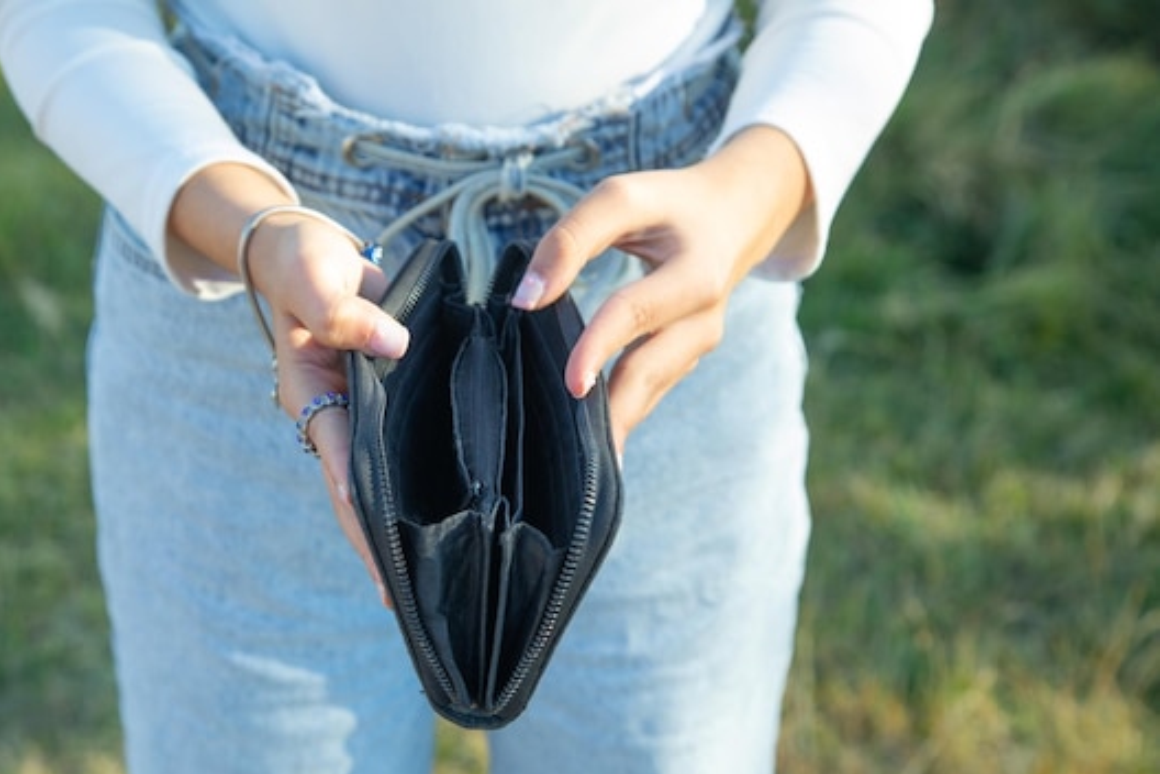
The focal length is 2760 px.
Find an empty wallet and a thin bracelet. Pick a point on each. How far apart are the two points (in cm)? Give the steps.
Empty wallet: pixel (480, 482), depth ≈ 97.1 cm
Thin bracelet: pixel (247, 240), depth ≈ 98.8 cm
Difference across the image ≈ 12.0 cm
Depth difference = 98.8 - 97.1 = 1.7 cm
Straight-line distance = sqrt(difference across the image^2 + depth difference^2) = sqrt(12.0^2 + 1.7^2) = 12.1 cm
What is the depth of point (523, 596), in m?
0.951
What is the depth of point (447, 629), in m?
0.949
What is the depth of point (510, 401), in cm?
100.8
